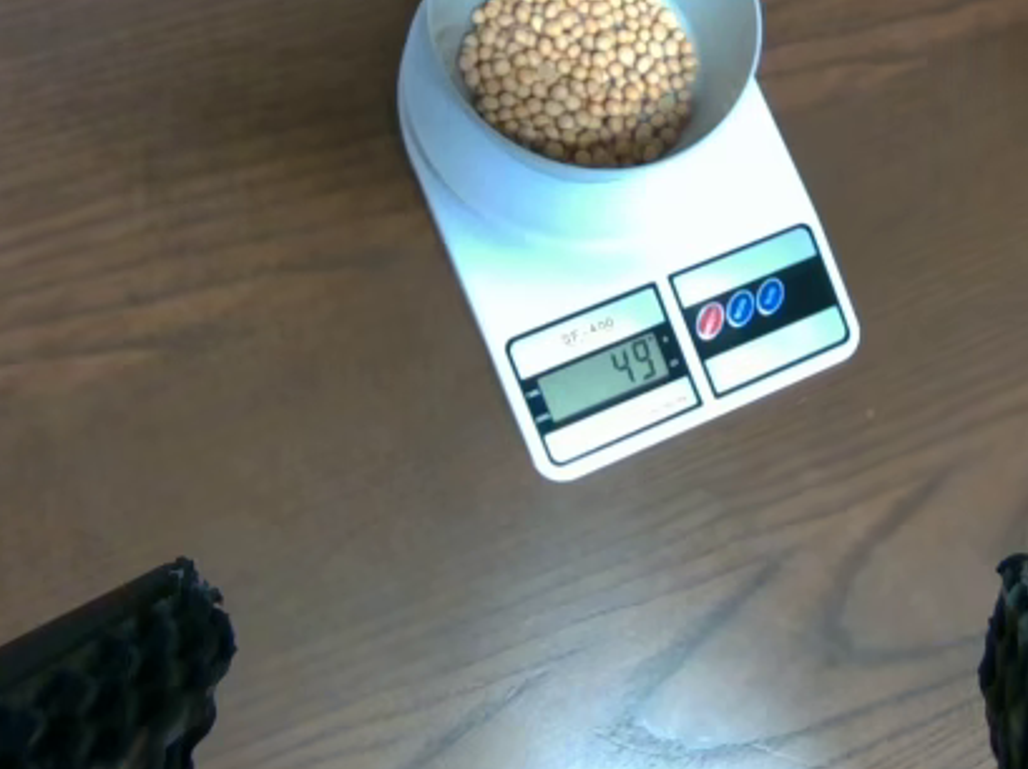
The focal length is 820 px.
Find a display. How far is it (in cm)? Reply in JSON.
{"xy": [624, 368], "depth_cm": 33.8}
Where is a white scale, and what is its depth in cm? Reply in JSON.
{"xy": [652, 285], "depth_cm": 34.0}
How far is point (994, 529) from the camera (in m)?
0.37
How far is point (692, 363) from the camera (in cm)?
34.2
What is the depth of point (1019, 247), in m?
0.39
